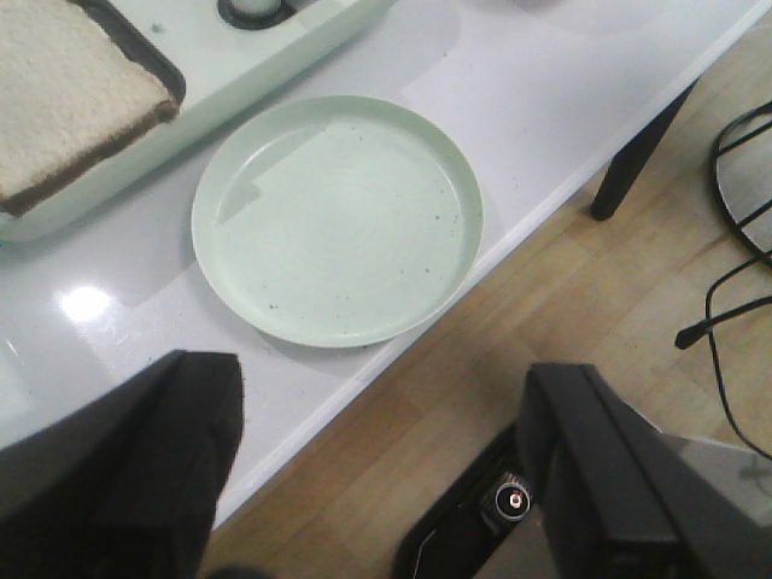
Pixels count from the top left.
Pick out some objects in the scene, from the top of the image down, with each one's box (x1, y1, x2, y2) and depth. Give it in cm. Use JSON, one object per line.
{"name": "bread slice", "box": [0, 0, 179, 216], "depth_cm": 33.3}
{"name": "light green plate", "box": [192, 96, 482, 347], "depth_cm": 39.1}
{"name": "black metal stand", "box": [709, 101, 772, 267], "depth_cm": 127.6}

